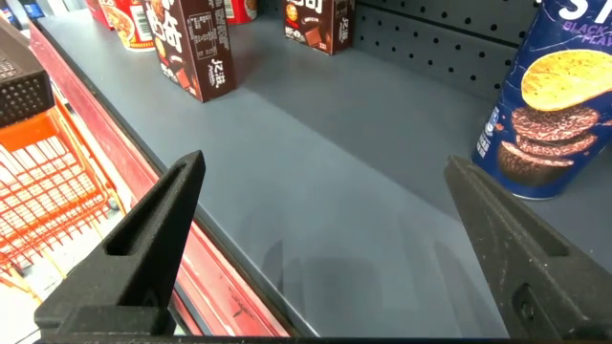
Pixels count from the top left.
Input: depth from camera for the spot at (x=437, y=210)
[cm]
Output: The camera is 20.8 centimetres from the spot at (x=437, y=210).
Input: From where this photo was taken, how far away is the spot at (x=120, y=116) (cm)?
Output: It's roughly 30.1 centimetres from the lens.
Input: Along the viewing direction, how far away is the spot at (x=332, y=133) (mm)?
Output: I'd estimate 266 millimetres.
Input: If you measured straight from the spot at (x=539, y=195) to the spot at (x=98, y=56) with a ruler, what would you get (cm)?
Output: Roughly 49.9 centimetres.
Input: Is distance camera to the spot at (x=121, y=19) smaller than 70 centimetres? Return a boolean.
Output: True
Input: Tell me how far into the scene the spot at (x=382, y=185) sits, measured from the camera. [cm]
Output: Estimated at 22.3 centimetres.
